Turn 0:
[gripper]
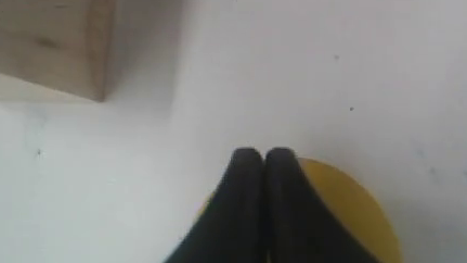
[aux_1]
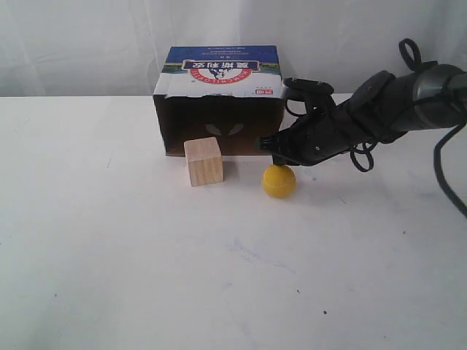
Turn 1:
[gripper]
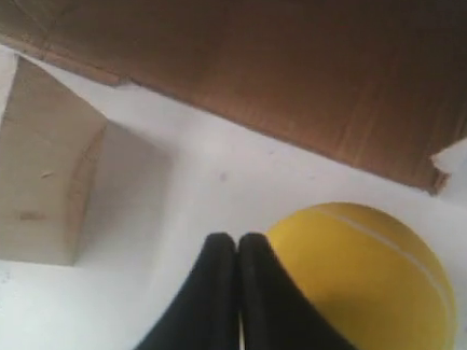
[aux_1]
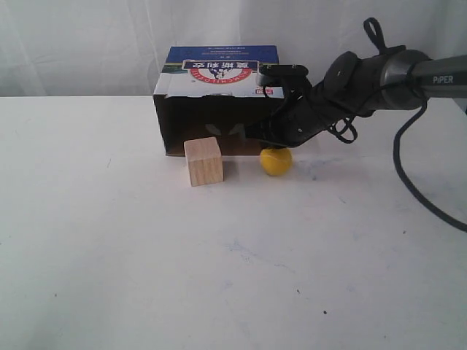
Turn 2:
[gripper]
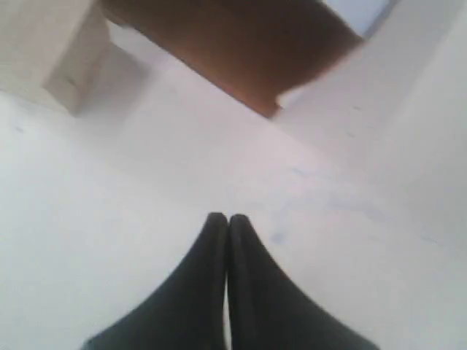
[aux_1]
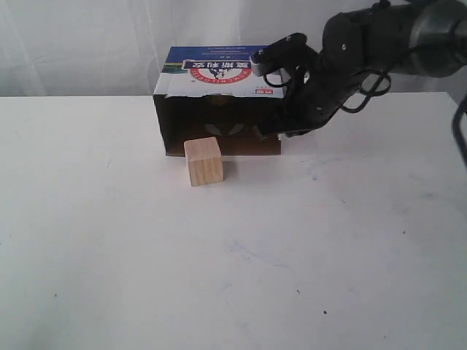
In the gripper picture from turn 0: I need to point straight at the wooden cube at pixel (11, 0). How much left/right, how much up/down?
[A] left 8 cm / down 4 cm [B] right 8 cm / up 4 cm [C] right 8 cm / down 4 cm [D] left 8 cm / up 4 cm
[D] left 8 cm / up 4 cm
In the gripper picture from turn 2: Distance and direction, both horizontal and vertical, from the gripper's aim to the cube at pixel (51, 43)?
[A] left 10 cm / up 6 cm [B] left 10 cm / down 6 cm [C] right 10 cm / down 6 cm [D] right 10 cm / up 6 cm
[A] left 10 cm / up 6 cm
